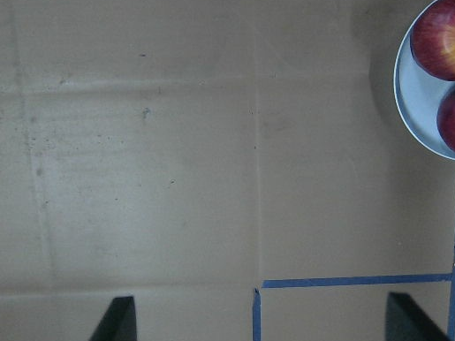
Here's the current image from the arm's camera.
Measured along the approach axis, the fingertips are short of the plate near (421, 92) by 28.7 cm.
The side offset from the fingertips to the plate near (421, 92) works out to 19.2 cm right.
